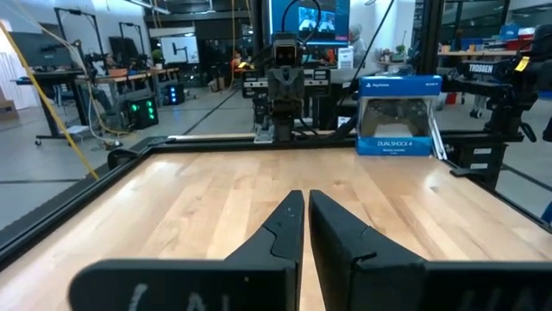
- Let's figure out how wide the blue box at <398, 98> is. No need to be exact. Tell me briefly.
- Best guess: 17 centimeters.
